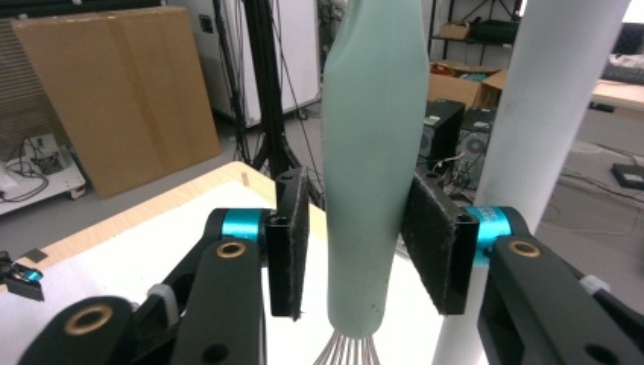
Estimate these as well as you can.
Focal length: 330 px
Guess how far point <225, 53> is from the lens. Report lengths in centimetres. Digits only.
141.0
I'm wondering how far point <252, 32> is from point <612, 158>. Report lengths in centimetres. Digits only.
210.2
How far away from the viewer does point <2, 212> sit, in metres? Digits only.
1.626
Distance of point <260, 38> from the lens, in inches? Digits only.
52.8
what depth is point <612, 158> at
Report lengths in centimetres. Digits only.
190.2
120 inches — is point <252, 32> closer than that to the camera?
yes
